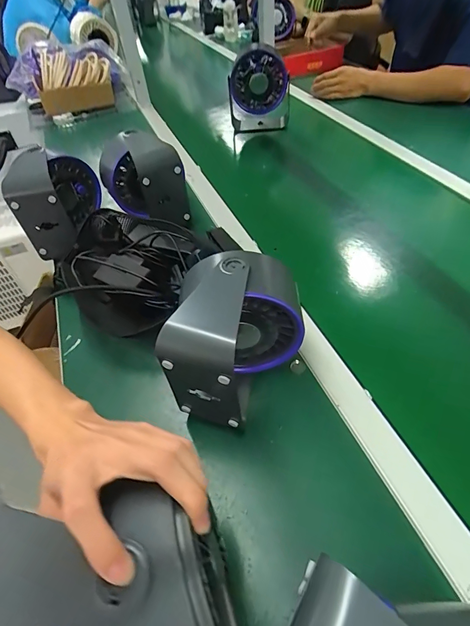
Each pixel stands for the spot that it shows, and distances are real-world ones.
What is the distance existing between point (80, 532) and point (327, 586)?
0.430 feet

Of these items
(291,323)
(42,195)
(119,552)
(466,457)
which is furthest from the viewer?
(42,195)

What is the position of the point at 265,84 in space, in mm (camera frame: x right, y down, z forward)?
(75, -573, 894)

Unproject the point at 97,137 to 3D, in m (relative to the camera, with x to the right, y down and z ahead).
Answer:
(-0.418, -0.535, 1.091)

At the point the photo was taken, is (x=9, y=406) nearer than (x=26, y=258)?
Yes

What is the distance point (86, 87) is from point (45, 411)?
1.071 meters

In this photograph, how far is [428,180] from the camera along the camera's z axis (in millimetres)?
770

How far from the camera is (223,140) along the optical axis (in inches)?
61.51

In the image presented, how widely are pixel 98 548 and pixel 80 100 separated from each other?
1201 millimetres

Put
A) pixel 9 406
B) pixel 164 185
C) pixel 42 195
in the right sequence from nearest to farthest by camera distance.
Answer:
pixel 9 406
pixel 42 195
pixel 164 185

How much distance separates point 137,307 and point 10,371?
8.90 inches

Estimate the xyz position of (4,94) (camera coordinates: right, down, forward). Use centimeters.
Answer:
(-80.0, -76.0, 124.2)

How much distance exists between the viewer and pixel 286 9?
119.4 cm

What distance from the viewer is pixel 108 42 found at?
1262mm

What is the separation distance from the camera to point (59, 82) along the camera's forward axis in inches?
39.97

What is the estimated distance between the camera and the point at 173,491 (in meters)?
0.209

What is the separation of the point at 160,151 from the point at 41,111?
710mm

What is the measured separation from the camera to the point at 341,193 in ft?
2.585

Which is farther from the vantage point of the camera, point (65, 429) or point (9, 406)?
point (9, 406)

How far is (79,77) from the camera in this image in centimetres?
102.3

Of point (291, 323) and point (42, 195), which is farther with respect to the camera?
point (42, 195)

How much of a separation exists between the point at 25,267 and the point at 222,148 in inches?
37.79

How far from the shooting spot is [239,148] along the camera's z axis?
1.043m
